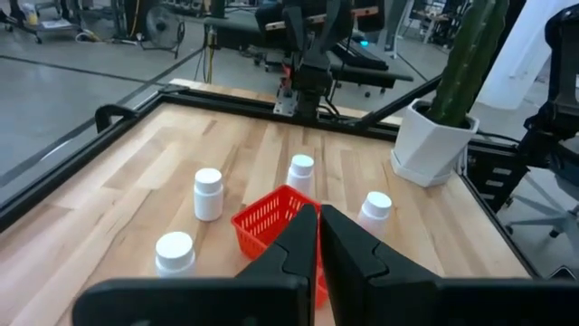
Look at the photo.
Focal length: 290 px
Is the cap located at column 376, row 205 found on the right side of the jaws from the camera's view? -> Yes.
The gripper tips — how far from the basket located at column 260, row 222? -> 31.0 cm.
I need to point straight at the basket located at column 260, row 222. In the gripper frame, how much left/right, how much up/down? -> 5.6 cm left, 15.8 cm down.
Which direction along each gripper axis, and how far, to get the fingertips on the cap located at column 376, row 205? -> 10.8 cm right, 13.7 cm down, 27.1 cm forward.
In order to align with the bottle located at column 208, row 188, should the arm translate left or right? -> Left.
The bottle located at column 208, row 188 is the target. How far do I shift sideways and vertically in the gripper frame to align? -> 12.5 cm left, 11.0 cm down.
